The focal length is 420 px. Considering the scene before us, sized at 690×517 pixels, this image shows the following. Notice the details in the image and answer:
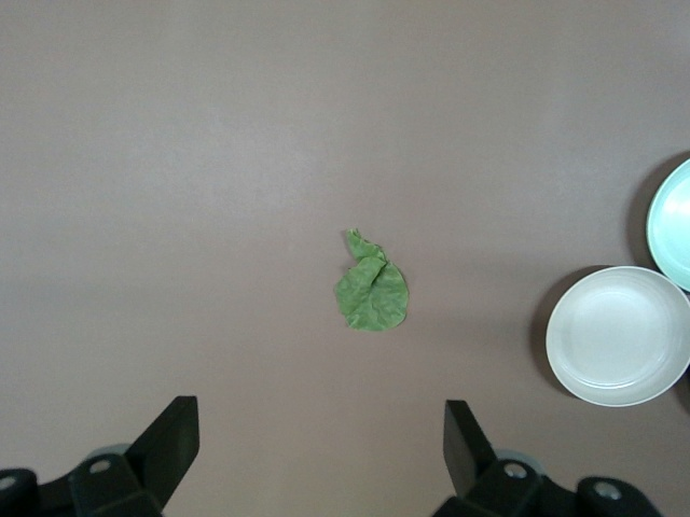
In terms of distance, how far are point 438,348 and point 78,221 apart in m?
0.56

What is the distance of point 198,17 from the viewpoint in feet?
1.86

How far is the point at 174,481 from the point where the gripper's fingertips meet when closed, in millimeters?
56

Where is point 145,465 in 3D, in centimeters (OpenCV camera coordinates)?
(-5.6, 5.6, 11.4)

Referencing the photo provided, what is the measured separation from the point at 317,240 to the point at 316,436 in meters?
0.30

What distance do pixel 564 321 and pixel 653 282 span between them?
0.12 m

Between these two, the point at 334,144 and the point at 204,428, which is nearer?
the point at 334,144

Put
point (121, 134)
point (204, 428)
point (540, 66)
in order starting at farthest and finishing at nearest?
point (204, 428) > point (121, 134) > point (540, 66)

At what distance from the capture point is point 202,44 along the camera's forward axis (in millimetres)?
571

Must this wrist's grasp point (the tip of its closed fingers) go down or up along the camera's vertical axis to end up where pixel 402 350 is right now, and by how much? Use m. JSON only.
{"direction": "down", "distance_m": 0.066}

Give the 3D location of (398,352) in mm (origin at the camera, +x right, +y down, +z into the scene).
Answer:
(73, 131, 611)

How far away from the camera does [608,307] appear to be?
57.6 centimetres

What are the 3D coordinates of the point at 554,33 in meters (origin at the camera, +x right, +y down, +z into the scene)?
(0.270, -0.300, 0.542)

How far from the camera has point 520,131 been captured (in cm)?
56.0

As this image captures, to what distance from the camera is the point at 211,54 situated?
0.57 metres

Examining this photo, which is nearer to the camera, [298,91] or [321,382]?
[298,91]

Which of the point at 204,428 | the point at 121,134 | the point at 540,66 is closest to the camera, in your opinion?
the point at 540,66

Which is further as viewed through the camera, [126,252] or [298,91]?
[126,252]

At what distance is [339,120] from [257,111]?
11.5 cm

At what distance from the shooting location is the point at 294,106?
0.57 metres

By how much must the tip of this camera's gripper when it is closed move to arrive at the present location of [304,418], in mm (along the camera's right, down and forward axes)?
(-56, 174, 470)

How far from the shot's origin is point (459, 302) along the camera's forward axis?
59.5 centimetres

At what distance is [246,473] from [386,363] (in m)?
0.29

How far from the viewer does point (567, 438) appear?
0.61 m

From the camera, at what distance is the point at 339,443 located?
63.6cm

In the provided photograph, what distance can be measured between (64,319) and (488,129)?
686 mm

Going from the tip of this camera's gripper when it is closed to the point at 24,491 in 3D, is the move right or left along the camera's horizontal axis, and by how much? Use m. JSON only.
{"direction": "left", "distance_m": 0.064}
